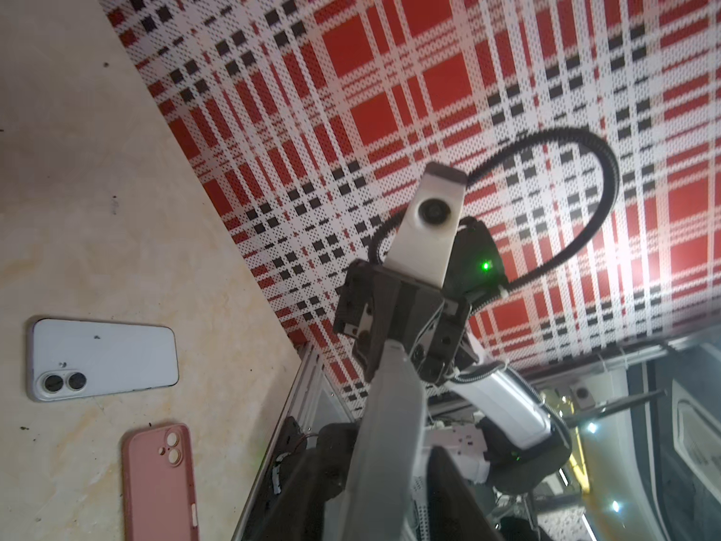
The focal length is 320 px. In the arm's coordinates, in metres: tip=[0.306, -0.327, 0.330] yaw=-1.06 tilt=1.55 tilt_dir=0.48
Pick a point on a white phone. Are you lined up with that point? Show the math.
White phone: pixel (88, 358)
Where the gripper would land if lowered straight down: left of the picture
Offset right in the picture ≈ -0.010 m, after correcting for the viewing angle (in raw pixels, the point is right of the landing spot)
Offset up in the picture ≈ 0.189 m
Picture right, in the arm's axes = (cos(yaw), sin(yaw)) = (cos(-1.06), sin(-1.06)) = (0.489, -0.872)
Picture up, in the arm's axes = (-sin(yaw), cos(yaw)) = (0.872, 0.489)
Move = offset right · picture right + offset up · picture up = -0.010 · (0.489, -0.872) + 0.189 · (0.872, 0.489) = (0.160, 0.101) m
Target = tip + move = (0.306, -0.327) + (0.160, 0.101) = (0.466, -0.226) m
Length of the move = √(0.160² + 0.101²) = 0.189 m
Lined up (within 0.02 m)? 0.189 ≥ 0.02, so no
